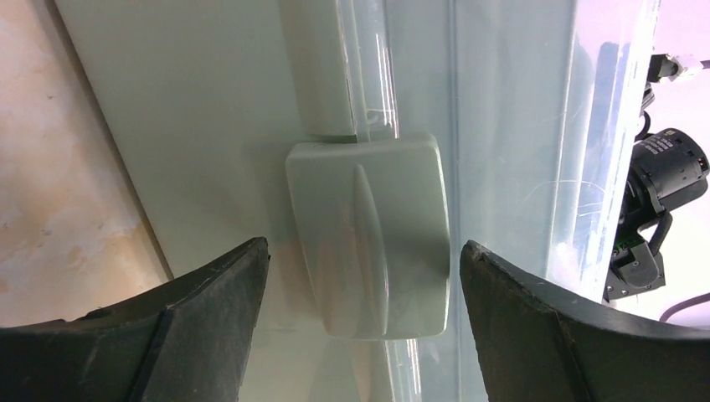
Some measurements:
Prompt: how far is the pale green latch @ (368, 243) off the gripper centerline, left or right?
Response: 0.3cm right

